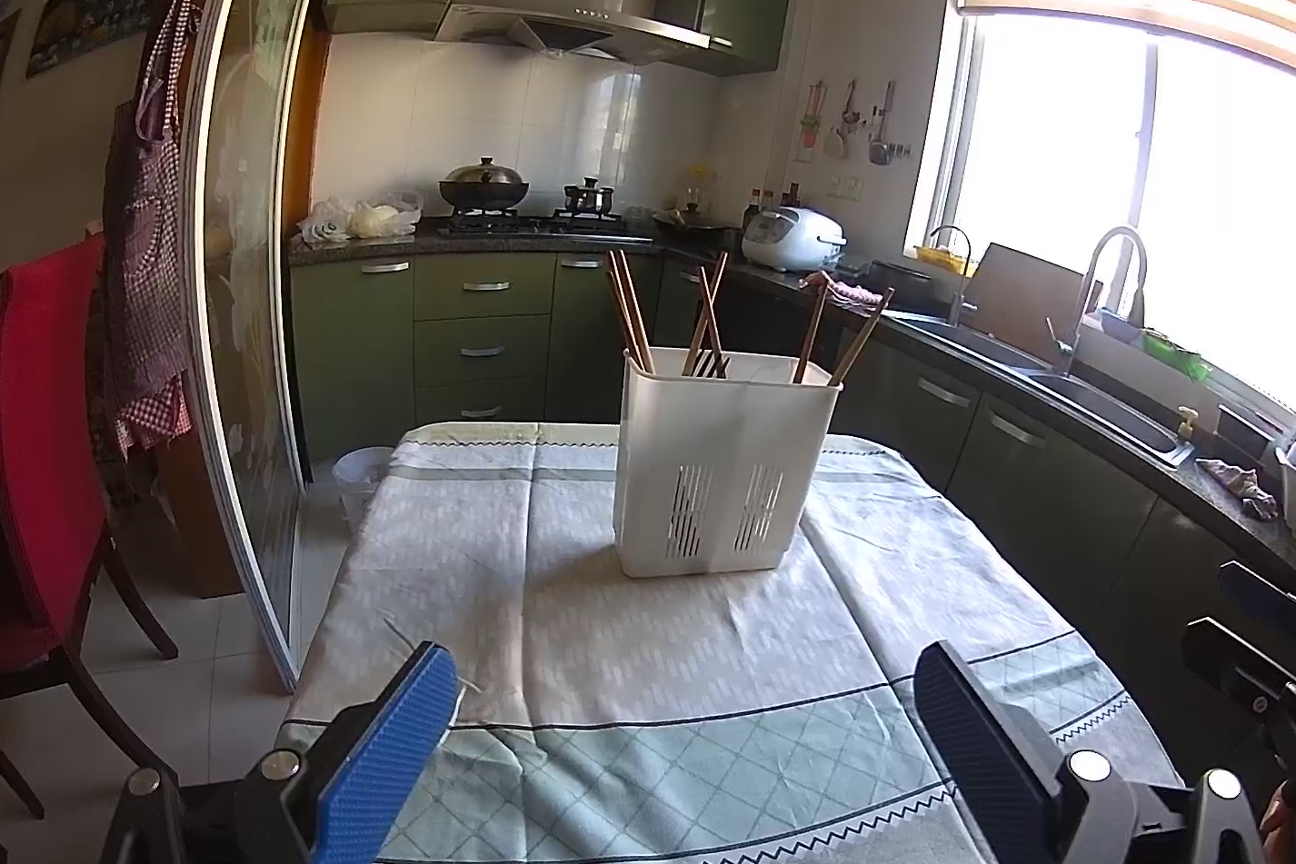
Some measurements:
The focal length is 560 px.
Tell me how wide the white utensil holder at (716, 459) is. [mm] 139
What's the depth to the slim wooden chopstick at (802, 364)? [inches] 16.0
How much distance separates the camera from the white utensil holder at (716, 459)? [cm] 36.8
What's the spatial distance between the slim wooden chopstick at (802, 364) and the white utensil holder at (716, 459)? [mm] 107
